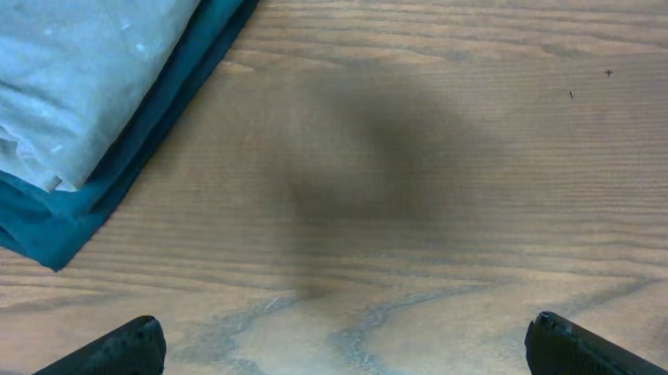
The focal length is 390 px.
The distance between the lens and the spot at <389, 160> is 29.0 centimetres.
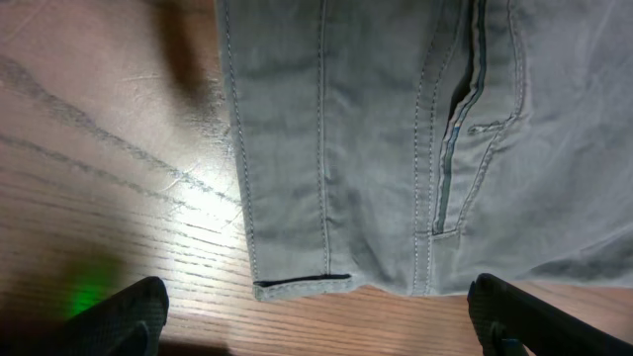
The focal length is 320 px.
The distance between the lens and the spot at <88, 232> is 15.2 centimetres.
